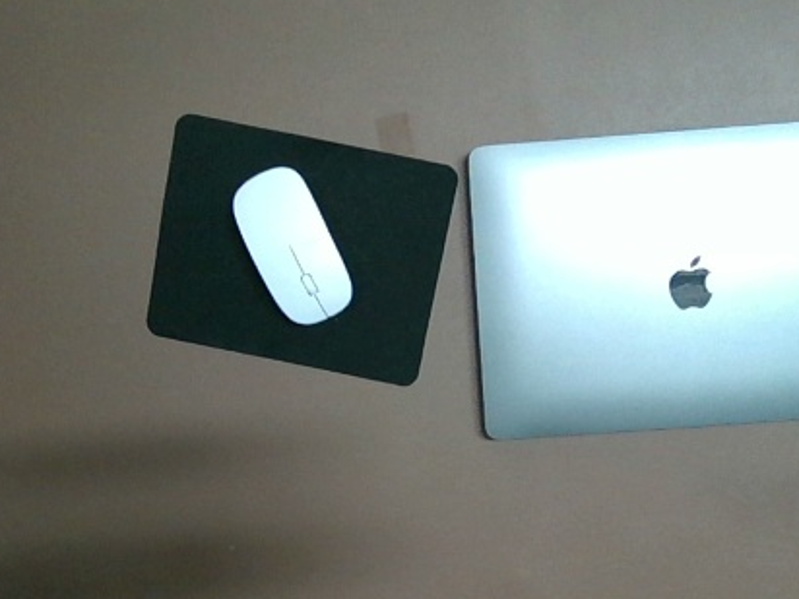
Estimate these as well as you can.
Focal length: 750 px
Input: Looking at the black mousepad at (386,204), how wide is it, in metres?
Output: 0.203 m.
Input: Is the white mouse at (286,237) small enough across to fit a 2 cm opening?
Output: No.
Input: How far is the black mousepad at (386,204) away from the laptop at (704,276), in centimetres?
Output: 23.3 cm.
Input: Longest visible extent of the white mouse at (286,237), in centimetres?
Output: 11.0 cm.
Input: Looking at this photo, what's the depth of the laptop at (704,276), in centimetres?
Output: 53.4 cm.
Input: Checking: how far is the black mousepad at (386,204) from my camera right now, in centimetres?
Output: 53.9 cm.
